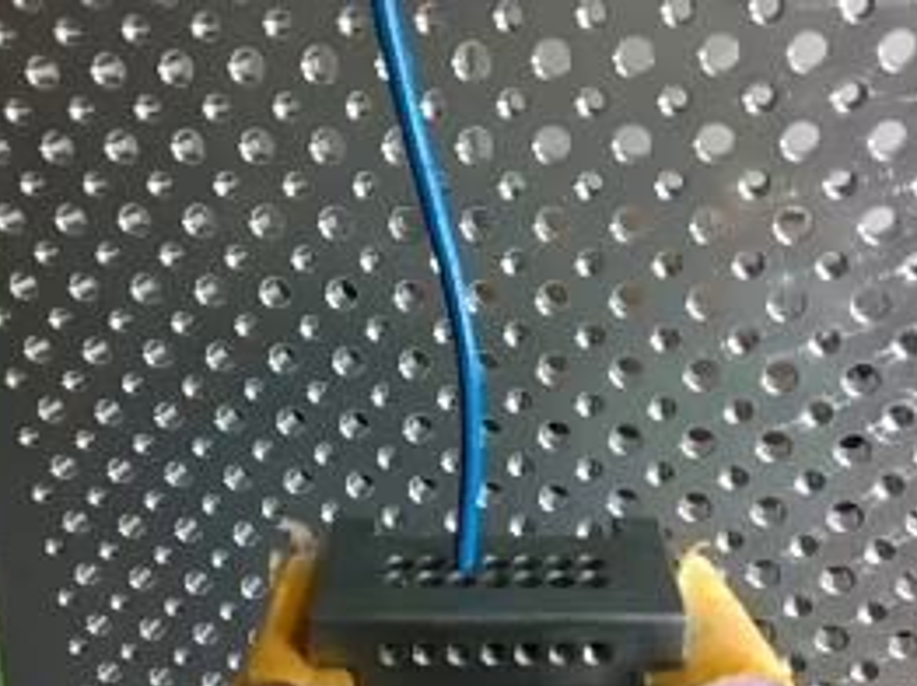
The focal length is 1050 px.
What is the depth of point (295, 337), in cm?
30.5
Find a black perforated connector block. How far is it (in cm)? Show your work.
Location: (547, 628)
Endpoints: (309, 612), (680, 612)
Size in the image = 680 - 309 = 371 px
Real size ≈ 4.1 cm
Distance = focal length · real size / size in the image = 1050 · 4.1 / 371 = 11.6 cm
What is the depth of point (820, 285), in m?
0.268
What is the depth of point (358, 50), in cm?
26.8
